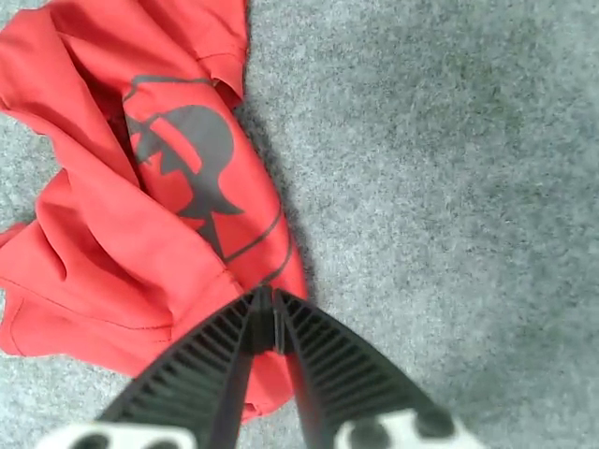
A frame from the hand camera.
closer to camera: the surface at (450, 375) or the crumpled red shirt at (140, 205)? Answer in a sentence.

Out of the surface at (450, 375) and the crumpled red shirt at (140, 205), closest to the camera is the crumpled red shirt at (140, 205).

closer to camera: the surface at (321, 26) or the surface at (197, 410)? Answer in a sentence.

Out of the surface at (321, 26) and the surface at (197, 410), closest to the camera is the surface at (197, 410).

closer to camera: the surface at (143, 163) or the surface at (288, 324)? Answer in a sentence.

Out of the surface at (143, 163) and the surface at (288, 324), closest to the camera is the surface at (288, 324).

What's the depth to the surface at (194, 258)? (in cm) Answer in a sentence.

Measured from the camera, the surface at (194, 258) is 19.7 cm away.

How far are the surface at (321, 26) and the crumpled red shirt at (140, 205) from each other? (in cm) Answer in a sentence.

The surface at (321, 26) and the crumpled red shirt at (140, 205) sit about 12.8 cm from each other.

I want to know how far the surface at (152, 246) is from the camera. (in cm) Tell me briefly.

The surface at (152, 246) sits 20.0 cm from the camera.

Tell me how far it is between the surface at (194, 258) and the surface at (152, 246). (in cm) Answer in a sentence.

The estimated distance from the surface at (152, 246) to the surface at (194, 258) is 2.2 cm.

